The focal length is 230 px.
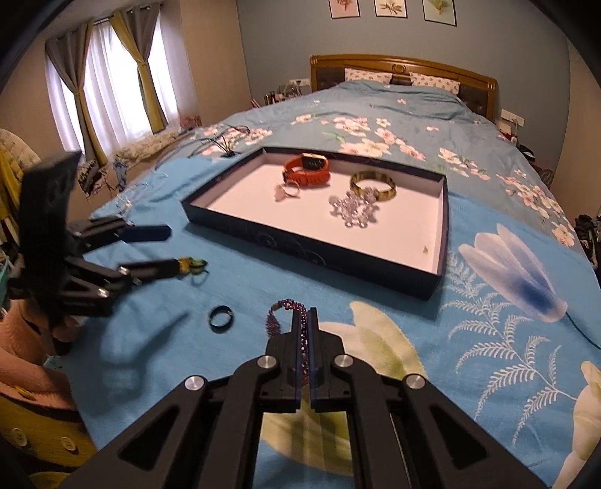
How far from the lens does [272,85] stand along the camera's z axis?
2143 mm

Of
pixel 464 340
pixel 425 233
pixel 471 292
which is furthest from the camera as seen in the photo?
pixel 425 233

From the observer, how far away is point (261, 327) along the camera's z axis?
0.554ft

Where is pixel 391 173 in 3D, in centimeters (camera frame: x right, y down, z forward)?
(12.4, -12.0, 28.5)

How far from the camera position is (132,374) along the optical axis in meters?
0.140

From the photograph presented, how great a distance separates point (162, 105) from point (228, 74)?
2.776ft

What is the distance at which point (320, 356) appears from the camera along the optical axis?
84mm

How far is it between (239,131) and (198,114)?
1645 millimetres

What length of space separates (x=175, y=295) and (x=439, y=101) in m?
1.901

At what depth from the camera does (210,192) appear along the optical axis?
0.297 m

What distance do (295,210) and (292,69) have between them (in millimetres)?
2620

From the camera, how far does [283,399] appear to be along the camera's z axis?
2.57 inches

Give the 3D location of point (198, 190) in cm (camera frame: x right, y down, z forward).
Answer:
(-14.0, -9.6, 28.1)

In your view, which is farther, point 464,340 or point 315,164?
point 315,164

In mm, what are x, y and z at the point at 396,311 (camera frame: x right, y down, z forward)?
(73, 39, 165)

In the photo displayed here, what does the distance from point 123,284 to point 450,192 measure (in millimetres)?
376

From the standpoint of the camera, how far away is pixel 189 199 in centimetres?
27.1

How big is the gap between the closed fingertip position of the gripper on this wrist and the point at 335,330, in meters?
0.041

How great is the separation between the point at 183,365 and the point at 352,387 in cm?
14.1

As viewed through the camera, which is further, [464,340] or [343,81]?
[343,81]

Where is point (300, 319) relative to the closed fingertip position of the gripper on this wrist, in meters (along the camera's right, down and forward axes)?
(-0.002, -0.008, -0.018)

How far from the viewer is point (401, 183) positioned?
0.284 metres

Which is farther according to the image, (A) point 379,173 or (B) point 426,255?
(A) point 379,173

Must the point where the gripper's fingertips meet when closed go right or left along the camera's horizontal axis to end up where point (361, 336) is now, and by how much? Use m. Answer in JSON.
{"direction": "right", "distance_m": 0.041}

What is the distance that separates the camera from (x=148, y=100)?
5.150 feet

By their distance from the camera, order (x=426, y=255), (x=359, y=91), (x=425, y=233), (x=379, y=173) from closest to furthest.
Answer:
(x=426, y=255) < (x=425, y=233) < (x=379, y=173) < (x=359, y=91)

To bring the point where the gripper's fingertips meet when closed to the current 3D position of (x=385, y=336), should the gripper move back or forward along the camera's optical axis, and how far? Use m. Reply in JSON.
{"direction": "forward", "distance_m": 0.022}
